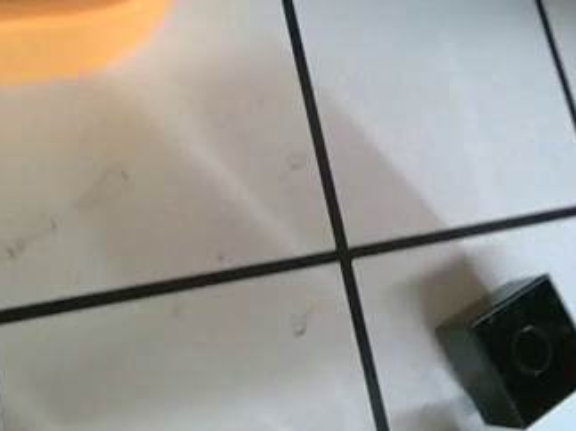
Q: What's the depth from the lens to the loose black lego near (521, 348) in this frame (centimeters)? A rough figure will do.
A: 20
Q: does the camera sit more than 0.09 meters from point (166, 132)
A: yes
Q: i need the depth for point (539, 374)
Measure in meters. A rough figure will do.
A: 0.20
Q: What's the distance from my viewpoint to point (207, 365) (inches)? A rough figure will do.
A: 8
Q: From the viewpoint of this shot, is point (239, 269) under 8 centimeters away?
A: no
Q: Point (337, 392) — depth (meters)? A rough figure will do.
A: 0.20
